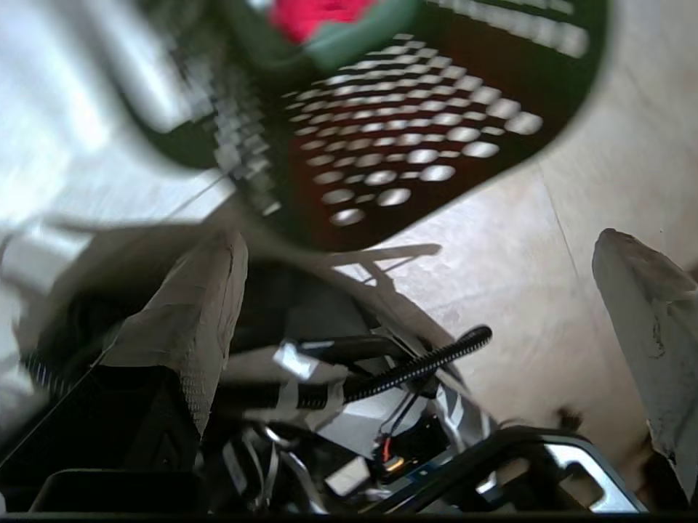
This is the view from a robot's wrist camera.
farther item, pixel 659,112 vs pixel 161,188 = pixel 659,112
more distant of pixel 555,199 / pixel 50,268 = pixel 555,199
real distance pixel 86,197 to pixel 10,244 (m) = 0.109
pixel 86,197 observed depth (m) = 0.590
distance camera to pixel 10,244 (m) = 0.596
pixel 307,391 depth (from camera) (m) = 0.549
